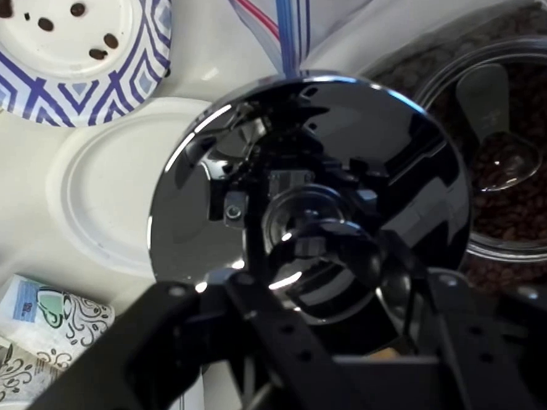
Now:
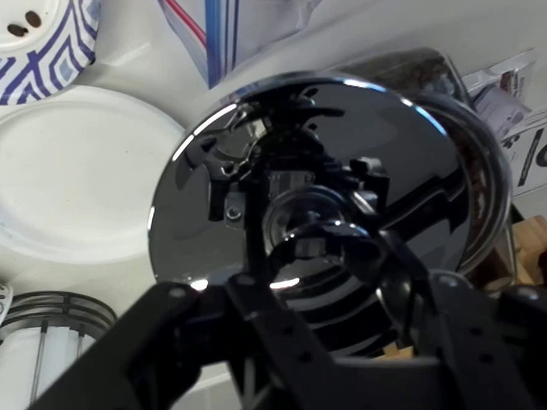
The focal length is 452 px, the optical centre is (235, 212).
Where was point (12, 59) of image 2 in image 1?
[96, 82]
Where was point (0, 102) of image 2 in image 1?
[89, 123]
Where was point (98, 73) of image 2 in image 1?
[176, 83]
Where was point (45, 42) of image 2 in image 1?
[123, 60]
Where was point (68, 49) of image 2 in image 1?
[145, 62]
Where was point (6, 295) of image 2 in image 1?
[108, 314]
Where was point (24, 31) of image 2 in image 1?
[104, 53]
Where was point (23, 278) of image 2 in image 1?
[122, 297]
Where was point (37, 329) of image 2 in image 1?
hidden
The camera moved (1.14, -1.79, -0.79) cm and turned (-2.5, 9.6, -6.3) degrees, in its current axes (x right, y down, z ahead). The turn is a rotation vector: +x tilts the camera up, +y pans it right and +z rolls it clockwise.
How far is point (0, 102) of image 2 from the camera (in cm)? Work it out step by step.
In image 1: (89, 123)
Lens distortion: small
With the camera's turn undone = (89, 123) rotated by (2.5, -9.6, 6.3) degrees = (11, 74)
Parallax in y = 74 - 102 = -28 px
Pixels from centre = 74 - 212 = -138 px
Depth = (focal length · move down - pixels from centre · move ahead) / parallax = (452 · (-1.79) - (-138) · (-0.79)) / (-28) = (-809.08 - 109.02) / (-28) = -918.1 / (-28) = 32.8 cm
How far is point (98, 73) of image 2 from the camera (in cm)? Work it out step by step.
In image 1: (176, 83)
Lens distortion: small
With the camera's turn undone = (176, 83) rotated by (2.5, -9.6, 6.3) degrees = (112, 46)
Parallax in y = 46 - 73 = -27 px
Pixels from centre = 46 - 212 = -166 px
Depth = (focal length · move down - pixels from centre · move ahead) / parallax = (452 · (-1.79) - (-166) · (-0.79)) / (-27) = (-809.08 - 131.14) / (-27) = -940.22 / (-27) = 34.8 cm
